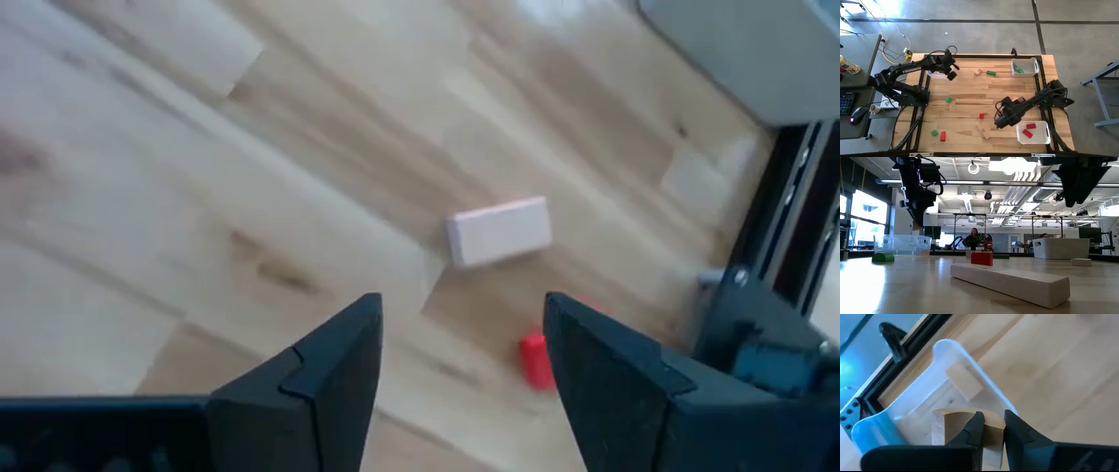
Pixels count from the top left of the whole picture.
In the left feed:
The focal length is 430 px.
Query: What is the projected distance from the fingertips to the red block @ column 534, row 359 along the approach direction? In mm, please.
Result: Still 119 millimetres.
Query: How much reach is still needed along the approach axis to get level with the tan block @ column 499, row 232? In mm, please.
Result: Still 139 millimetres.
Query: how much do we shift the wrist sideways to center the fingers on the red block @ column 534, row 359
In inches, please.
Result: Roughly 2 inches right for the red block @ column 534, row 359.
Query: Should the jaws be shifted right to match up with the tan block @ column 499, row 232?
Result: Yes
